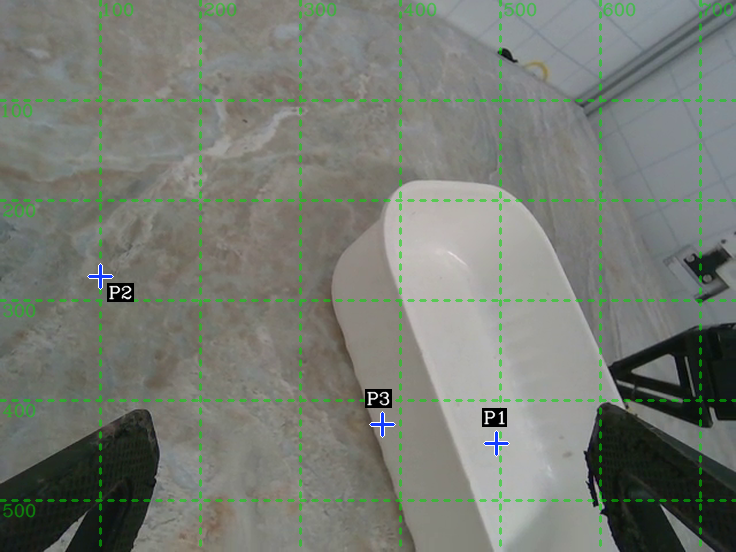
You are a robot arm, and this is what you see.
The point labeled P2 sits 18.5 centimetres from the camera.
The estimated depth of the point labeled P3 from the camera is 22.6 centimetres.
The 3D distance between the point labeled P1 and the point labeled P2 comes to 24.8 centimetres.
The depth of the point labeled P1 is 29.3 centimetres.
